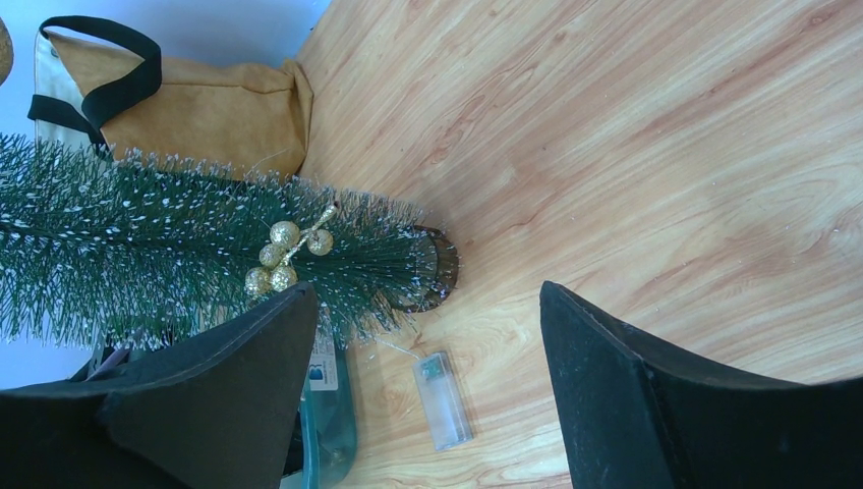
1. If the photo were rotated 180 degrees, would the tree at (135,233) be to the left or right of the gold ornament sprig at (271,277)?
Right.
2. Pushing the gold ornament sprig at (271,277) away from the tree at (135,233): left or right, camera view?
Right.
